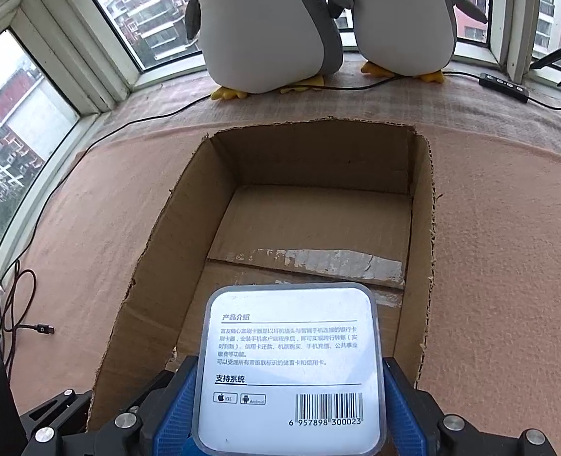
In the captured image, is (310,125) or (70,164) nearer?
(310,125)

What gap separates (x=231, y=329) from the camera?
0.338 ft

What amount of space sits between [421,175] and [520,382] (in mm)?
154

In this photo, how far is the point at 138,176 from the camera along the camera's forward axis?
0.351 m

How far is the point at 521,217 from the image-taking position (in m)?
0.191

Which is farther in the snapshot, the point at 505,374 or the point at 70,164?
the point at 70,164

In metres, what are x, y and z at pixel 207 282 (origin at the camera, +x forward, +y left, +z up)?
(0.231, 0.058, -0.042)

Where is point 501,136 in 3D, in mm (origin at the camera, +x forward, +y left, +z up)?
(240, -222, 106)

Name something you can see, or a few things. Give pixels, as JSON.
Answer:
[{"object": "clear plastic case", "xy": [291, 368]}]

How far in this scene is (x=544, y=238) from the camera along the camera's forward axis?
6.91 inches

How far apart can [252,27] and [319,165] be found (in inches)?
8.04

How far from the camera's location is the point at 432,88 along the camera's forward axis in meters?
0.306

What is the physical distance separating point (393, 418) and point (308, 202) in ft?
0.599

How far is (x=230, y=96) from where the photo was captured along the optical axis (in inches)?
15.08

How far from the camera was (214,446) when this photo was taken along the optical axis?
0.253ft

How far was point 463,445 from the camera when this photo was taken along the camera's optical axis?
0.168 ft

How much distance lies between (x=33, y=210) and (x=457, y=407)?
0.647 m

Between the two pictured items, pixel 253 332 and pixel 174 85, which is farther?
pixel 174 85
